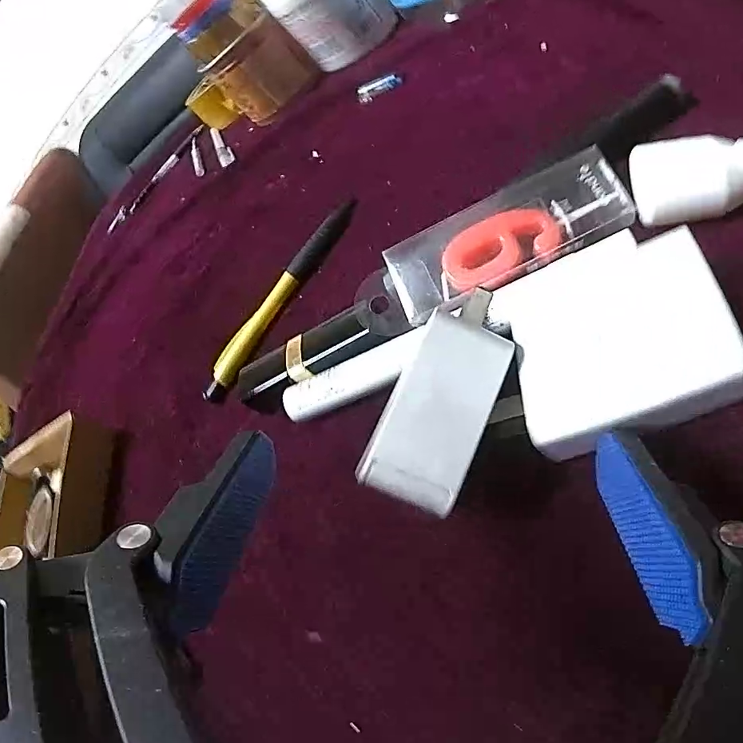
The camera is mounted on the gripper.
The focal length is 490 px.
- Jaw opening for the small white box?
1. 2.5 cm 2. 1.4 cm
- 1
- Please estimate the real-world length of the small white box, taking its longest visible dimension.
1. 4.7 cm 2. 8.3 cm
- 1
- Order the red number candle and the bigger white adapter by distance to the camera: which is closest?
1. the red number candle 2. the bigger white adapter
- 2
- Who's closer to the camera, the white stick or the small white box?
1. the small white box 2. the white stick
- 1
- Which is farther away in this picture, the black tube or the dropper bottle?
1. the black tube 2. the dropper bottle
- 1
